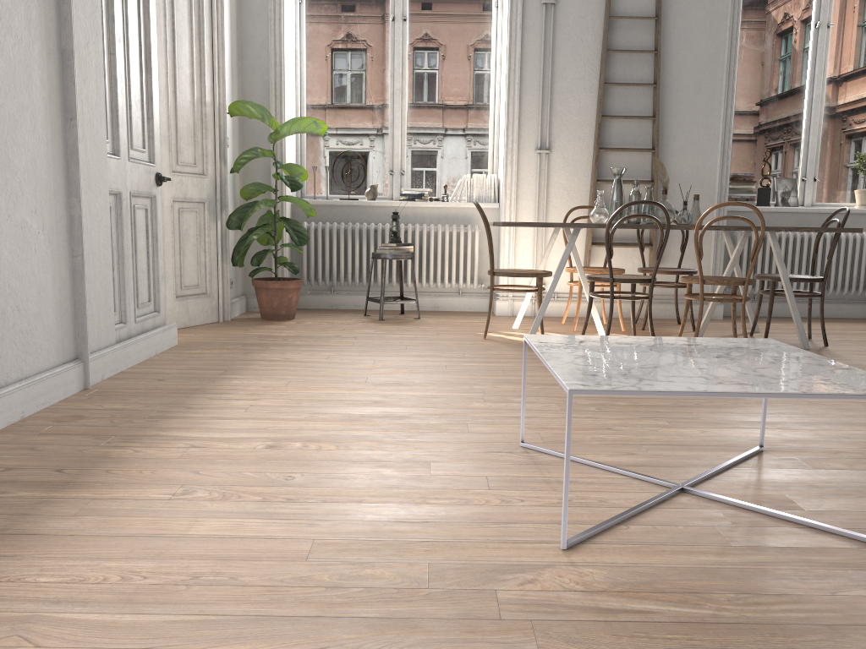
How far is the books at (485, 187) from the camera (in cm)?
652.8
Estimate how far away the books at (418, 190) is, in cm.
652.2
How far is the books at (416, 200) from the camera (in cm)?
653.2
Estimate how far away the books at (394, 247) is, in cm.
604.2
